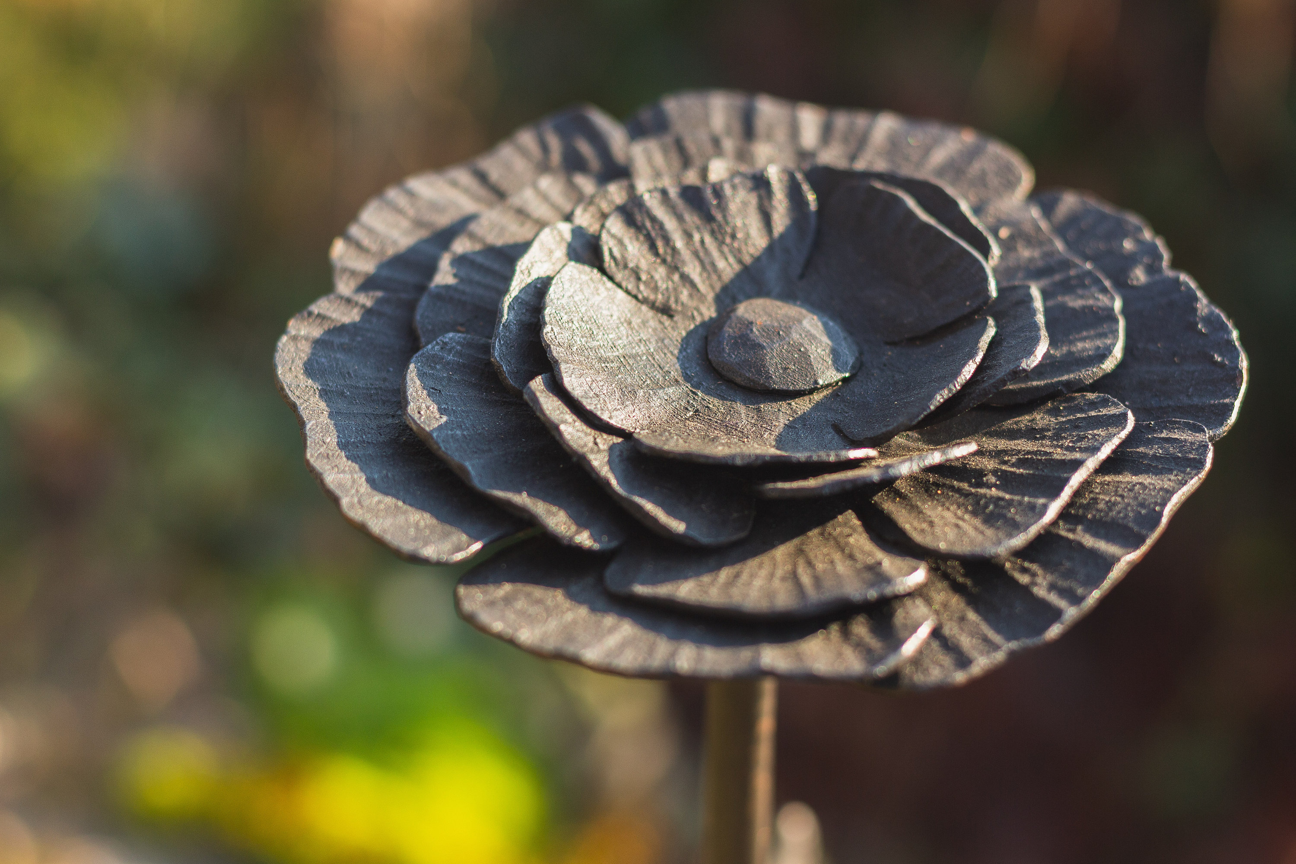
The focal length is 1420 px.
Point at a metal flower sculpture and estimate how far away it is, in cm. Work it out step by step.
Position in the image: (762, 389)
Endpoints: (276, 363), (1235, 415)
Span in pixels = √((1235 - 276)² + (415 - 363)²) = 960 px
Real span ≈ 11.2 cm
Depth = focal length · real span / span in pixels = 1420 · 11.2 / 960 = 16.6 cm
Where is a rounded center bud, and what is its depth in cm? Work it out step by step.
Position in the image: (780, 347)
Endpoints: (706, 337), (858, 358)
Span in pixels = √((858 - 706)² + (358 - 337)²) = 153 px
Real span ≈ 1.8 cm
Depth = focal length · real span / span in pixels = 1420 · 1.8 / 153 = 16.7 cm
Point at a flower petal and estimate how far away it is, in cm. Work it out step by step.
Position in the image: (669, 639)
Endpoints: (455, 596), (910, 654)
Span in pixels = √((910 - 455)² + (654 - 596)²) = 459 px
Real span ≈ 4.6 cm
Depth = focal length · real span / span in pixels = 1420 · 4.6 / 459 = 14.2 cm
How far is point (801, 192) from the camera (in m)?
0.190
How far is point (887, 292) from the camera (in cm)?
18.3
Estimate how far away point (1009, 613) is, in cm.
14.7
